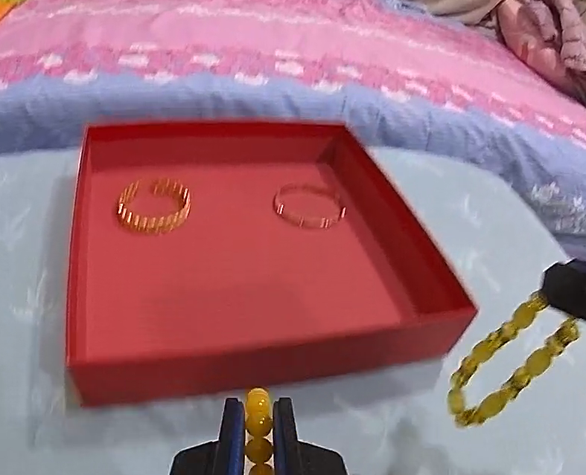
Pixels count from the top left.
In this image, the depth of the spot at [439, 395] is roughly 10.8 inches.
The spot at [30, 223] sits 12.6 inches from the camera.
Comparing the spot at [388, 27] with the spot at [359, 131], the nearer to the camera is the spot at [359, 131].
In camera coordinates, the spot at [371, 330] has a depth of 9.4 inches.
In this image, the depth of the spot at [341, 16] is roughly 34.4 inches.
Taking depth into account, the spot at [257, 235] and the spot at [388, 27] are 29.8 inches apart.
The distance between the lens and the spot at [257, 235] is 14.0 inches.
